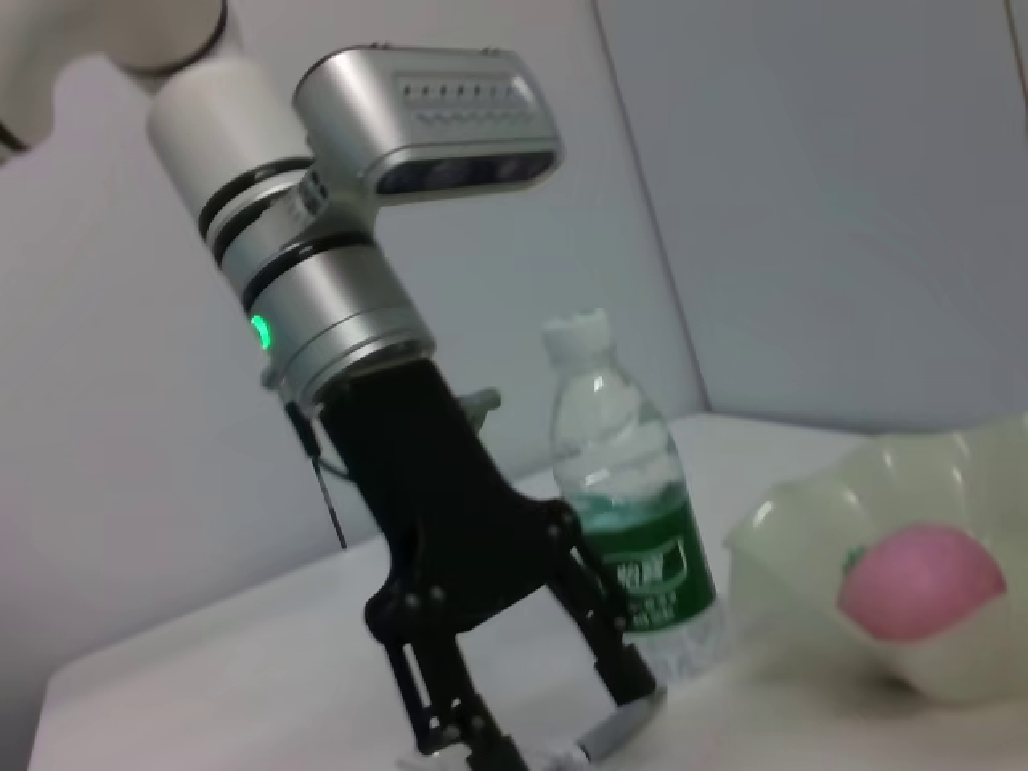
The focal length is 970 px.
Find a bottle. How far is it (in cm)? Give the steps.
Location: (630, 514)
Endpoints: (562, 321), (693, 671)
Size in the image = sqrt((693 - 562)^2 + (671 - 321)^2) = 374 px
Physical size: about 17.6 cm
Depth = focal length * physical size / size in the image = 970 * 17.6 / 374 = 45.6 cm
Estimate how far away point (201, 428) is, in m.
0.80
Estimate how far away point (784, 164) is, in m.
0.73
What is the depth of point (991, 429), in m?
0.50
